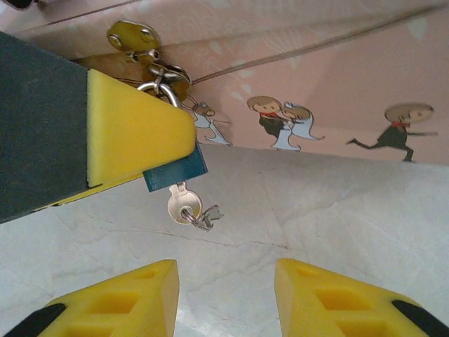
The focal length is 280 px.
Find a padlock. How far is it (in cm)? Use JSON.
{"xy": [177, 170], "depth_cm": 10.6}
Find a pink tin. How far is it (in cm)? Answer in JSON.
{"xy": [337, 63], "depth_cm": 7.6}
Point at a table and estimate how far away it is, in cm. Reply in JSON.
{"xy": [337, 232], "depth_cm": 18.7}
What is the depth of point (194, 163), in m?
0.106
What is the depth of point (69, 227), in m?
0.276
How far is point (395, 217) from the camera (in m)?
0.176
